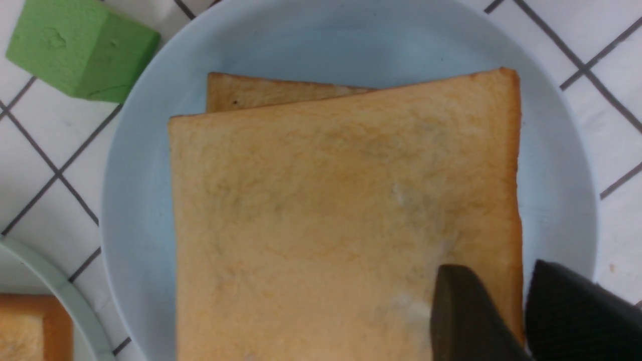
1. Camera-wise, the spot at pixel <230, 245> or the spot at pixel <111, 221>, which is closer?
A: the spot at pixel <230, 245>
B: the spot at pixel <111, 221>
A
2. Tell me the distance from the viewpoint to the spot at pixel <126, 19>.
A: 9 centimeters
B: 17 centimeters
B
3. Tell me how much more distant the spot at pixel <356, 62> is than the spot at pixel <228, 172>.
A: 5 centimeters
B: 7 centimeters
A
